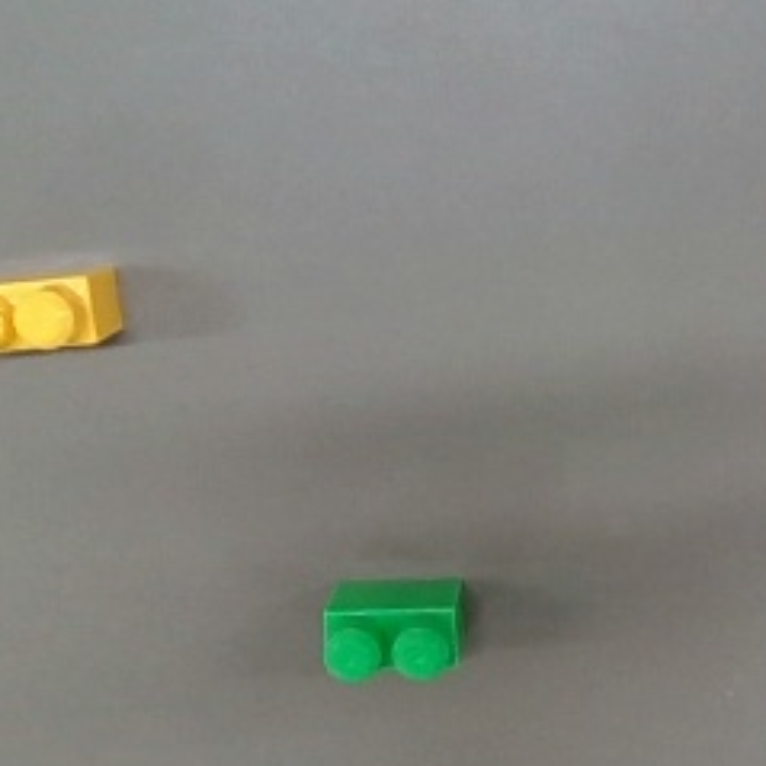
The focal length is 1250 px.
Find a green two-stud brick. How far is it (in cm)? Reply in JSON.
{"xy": [402, 623], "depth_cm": 57.5}
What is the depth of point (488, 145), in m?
0.577
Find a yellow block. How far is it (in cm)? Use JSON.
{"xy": [65, 309], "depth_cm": 53.8}
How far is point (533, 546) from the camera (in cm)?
61.6
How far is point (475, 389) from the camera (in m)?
0.600
